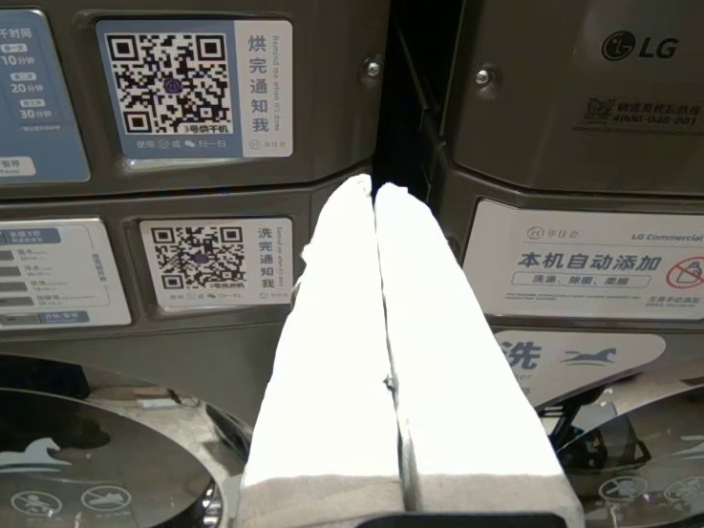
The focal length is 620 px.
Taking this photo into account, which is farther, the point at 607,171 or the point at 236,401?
the point at 236,401

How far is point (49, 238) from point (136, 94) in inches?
4.78

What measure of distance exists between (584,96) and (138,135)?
0.820 ft

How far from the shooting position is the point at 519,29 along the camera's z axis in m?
0.332

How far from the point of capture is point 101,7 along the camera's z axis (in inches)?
11.38

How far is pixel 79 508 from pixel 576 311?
1.820 ft

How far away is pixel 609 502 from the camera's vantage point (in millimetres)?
743

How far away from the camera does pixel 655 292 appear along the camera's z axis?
46.7 cm

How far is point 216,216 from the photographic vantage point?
0.397 metres

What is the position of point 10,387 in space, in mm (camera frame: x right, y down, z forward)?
(-290, 104, 515)

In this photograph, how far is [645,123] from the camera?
1.188 ft

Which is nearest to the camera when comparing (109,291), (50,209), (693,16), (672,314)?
(693,16)

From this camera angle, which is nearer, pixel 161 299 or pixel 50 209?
pixel 50 209

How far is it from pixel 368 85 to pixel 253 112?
0.070 meters

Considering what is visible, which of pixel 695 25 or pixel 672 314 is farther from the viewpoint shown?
pixel 672 314

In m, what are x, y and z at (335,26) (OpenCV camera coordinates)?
(-0.009, -0.124, 0.321)

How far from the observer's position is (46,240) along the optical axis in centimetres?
38.6

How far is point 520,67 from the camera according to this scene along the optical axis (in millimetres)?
346

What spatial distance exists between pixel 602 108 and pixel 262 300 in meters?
0.258

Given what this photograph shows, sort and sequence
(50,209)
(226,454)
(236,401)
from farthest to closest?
(226,454) > (236,401) > (50,209)

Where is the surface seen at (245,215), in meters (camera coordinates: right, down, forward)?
(-0.068, -0.032, 0.399)

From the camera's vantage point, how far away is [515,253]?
0.438 metres

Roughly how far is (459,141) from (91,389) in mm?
375
